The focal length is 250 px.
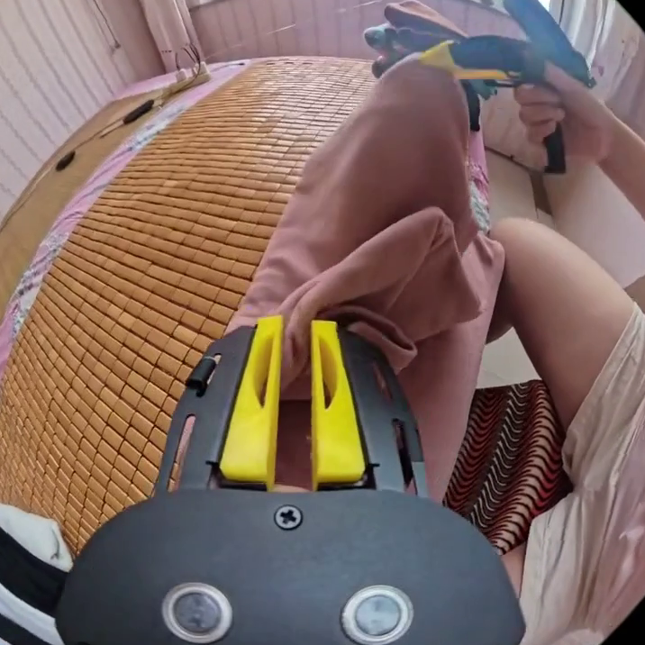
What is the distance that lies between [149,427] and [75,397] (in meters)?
0.168

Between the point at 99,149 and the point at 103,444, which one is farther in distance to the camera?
the point at 99,149

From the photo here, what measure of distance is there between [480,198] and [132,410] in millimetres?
643

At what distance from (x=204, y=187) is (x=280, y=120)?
25.8cm

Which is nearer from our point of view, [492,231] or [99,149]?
[492,231]

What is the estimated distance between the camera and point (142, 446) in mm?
252

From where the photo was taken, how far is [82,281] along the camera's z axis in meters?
0.343

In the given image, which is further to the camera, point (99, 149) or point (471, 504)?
point (99, 149)

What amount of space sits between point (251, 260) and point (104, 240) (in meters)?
0.347

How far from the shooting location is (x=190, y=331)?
303 mm

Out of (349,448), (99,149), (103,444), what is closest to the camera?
(349,448)

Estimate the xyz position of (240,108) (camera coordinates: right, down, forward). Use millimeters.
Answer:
(-202, -567, 505)

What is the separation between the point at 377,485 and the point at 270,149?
532mm

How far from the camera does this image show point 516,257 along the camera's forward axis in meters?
0.311

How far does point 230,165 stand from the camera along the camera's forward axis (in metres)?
0.409

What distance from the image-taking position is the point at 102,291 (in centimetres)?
33.1

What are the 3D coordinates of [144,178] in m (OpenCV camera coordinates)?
(-0.395, -0.327, 0.428)

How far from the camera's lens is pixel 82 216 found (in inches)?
16.14

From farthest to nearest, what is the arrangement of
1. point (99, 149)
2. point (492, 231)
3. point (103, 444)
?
point (99, 149), point (492, 231), point (103, 444)

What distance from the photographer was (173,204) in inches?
15.13

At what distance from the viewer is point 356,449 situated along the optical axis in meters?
0.068

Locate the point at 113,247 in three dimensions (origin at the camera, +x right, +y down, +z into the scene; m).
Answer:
(-0.392, -0.143, 0.363)

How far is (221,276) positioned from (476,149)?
0.587 metres
